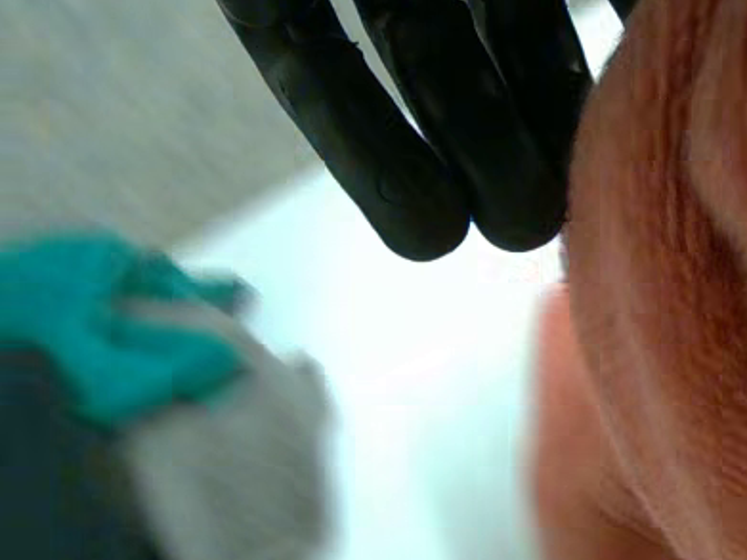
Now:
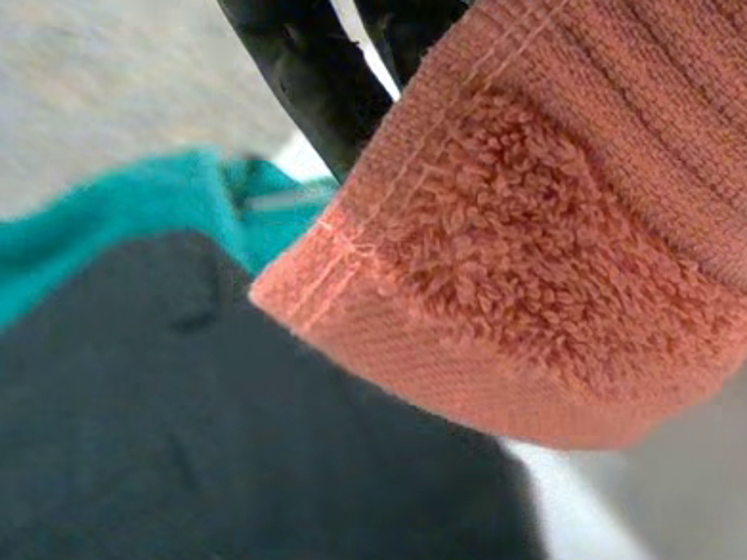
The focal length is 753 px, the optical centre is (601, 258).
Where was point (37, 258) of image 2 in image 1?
out of view
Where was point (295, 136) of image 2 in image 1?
[243, 217]
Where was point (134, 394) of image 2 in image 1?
out of view
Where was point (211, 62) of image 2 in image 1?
[185, 133]
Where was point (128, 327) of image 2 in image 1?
out of view
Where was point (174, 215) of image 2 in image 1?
[46, 317]
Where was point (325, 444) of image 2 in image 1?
out of view
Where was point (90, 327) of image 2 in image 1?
out of view
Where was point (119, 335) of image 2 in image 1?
out of view
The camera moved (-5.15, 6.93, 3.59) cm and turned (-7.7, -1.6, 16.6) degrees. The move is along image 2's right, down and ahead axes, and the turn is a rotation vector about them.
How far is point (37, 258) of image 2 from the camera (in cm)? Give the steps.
Same point in image 1: out of view, so can't triangulate
Depth ≈ 32.2 cm
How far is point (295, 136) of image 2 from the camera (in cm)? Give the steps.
Same point in image 1: (243, 217)
Lens distortion: small
Corrected for the turn = (243, 217) rotated by (7.7, 1.6, -16.6) degrees = (254, 218)
Shift in y = 218 - 136 = 82 px
Pixels from centre = 218 - 258 = -40 px
Depth = (focal length · move down - pixels from centre · move ahead) / shift = (753 · 6.93 - (-40) · 3.59) / 82 = (5218.29 - (-143.6)) / 82 = 5361.89 / 82 = 65.4 cm
